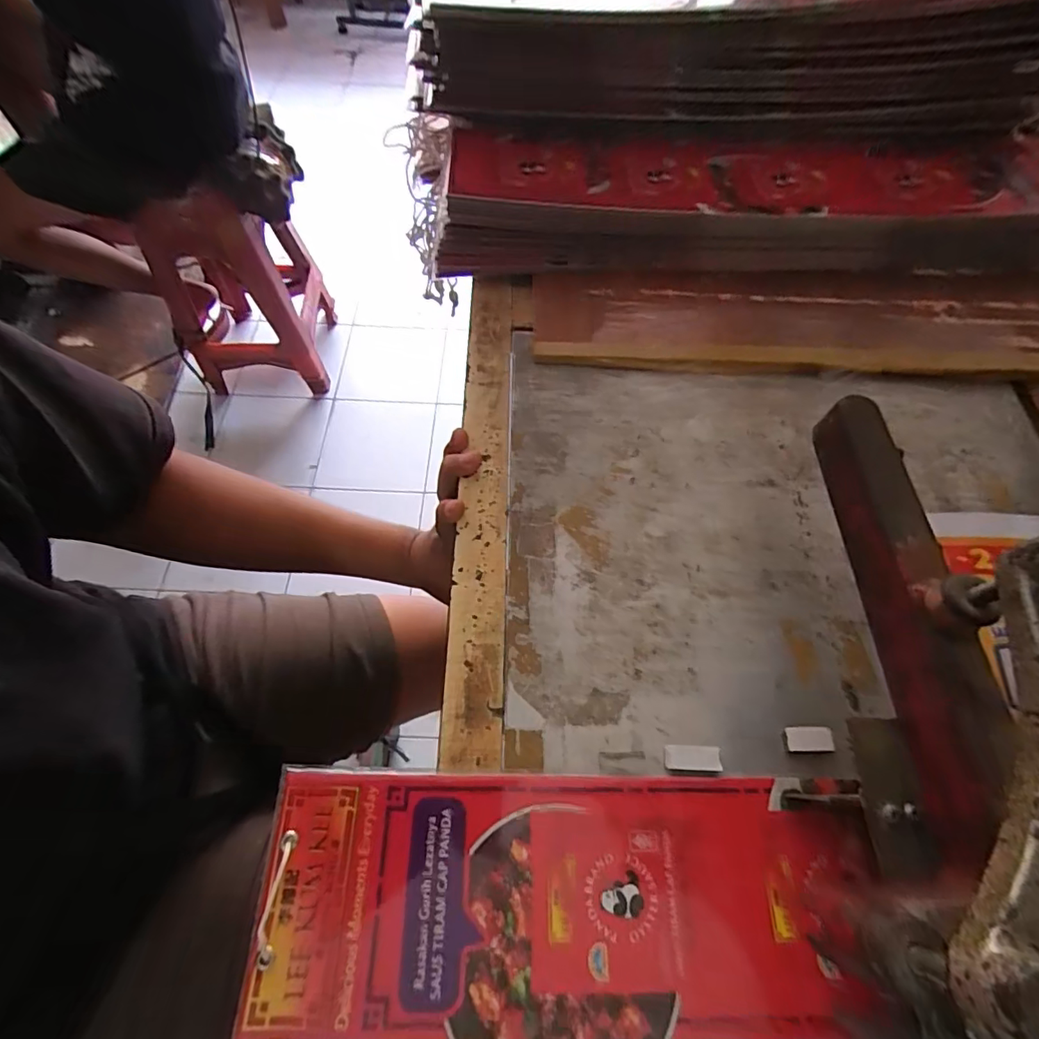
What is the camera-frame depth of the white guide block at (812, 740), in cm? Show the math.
Opposite edges: (784, 740), (834, 740)
Real size parallel to the image plane: about 2.8 cm
Size in pixels = 834 - 784 = 50 px
Focal length: about 510 px
Distance from the camera = focal length * real size / size in pixels = 510 * 2.8 / 50 = 28.6 cm
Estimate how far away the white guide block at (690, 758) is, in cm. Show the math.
Opposite edges: (663, 758), (721, 761)
Real size parallel to the image plane: about 3.1 cm
Size in pixels = sqrt((721 - 663)^2 + (761 - 758)^2) = 58 px
Distance from the camera = focal length * real size / size in pixels = 510 * 3.1 / 58 = 27.3 cm
